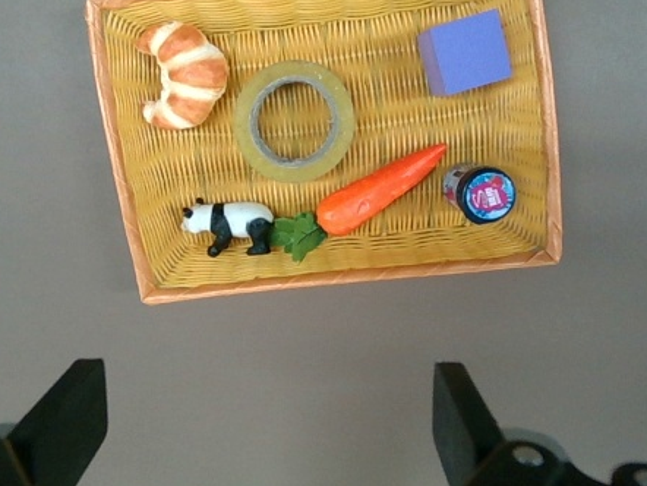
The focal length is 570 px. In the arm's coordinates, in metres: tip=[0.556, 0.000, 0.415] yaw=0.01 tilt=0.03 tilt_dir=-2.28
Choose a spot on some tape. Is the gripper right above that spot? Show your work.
Tape: at (246, 126)
Going straight down, the gripper lands at: (302, 199)
Gap right in the picture: about -0.048 m
Gap up in the picture: about 0.074 m
Picture right, in the arm's axes = (cos(yaw), sin(yaw)) = (cos(0.01), sin(0.01)) = (1.000, 0.010)
Picture up, in the arm's axes = (-sin(yaw), cos(yaw)) = (-0.010, 1.000)
Move = gap right * picture right + gap up * picture up = -0.048 * (1.000, 0.010) + 0.074 * (-0.010, 1.000) = (-0.049, 0.074) m
Goal = tip + move = (0.556, 0.000) + (-0.049, 0.074) = (0.507, 0.074) m
Distance to move = sqrt((-0.049)^2 + 0.074^2) = 0.089 m
Lined up (within 0.02 m)? 0.089 >= 0.02, so no
